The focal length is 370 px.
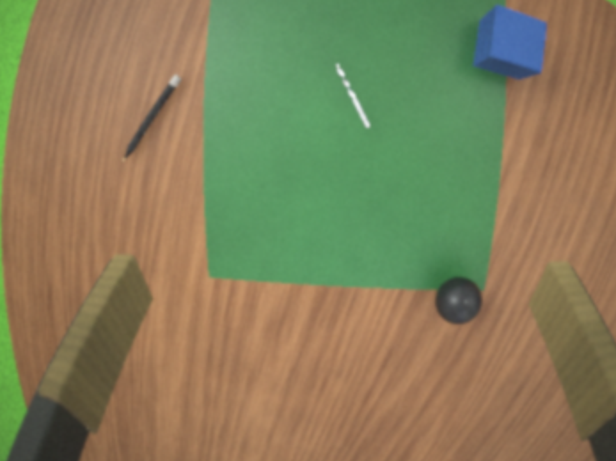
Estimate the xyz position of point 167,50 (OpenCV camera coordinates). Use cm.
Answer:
(-13.3, -16.5, 29.5)

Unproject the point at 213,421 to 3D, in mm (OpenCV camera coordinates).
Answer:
(-119, 230, 396)

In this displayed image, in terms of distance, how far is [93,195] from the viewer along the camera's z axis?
341 millimetres

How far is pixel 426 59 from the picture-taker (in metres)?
0.27

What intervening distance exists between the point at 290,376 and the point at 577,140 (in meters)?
0.37

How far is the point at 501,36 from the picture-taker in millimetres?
217

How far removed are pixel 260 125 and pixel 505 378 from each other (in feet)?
1.17

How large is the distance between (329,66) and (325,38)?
0.084 ft

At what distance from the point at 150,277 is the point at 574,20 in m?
0.49

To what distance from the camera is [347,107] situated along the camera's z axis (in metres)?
0.29

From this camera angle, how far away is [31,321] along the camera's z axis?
0.41 meters

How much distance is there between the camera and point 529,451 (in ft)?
1.18

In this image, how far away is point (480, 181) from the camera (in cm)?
28.9

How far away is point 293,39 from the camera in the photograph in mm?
280
